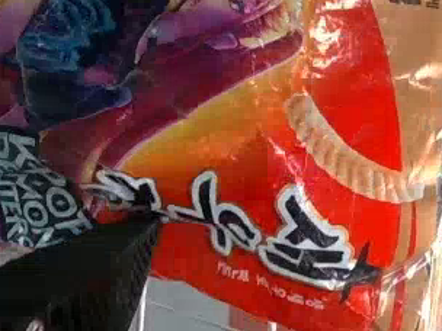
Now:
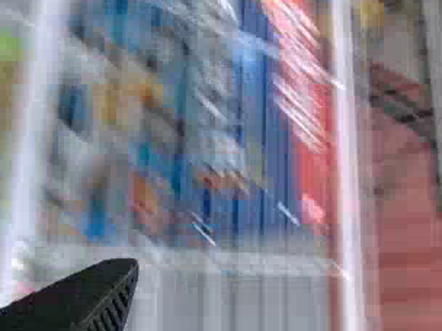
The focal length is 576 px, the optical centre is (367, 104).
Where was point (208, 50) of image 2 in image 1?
out of view
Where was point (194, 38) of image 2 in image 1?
out of view
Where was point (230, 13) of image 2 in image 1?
out of view
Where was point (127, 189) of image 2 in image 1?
out of view
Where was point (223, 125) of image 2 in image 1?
out of view
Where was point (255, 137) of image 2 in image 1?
out of view
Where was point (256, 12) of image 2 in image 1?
out of view
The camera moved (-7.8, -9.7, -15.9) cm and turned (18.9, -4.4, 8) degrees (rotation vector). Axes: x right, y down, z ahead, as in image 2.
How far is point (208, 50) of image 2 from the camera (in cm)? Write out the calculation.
Match in image 1: out of view, so can't triangulate
Depth by eye ≈ 45.5 cm
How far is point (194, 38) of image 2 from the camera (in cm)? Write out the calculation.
Match in image 1: out of view, so can't triangulate
Depth by eye ≈ 45.7 cm
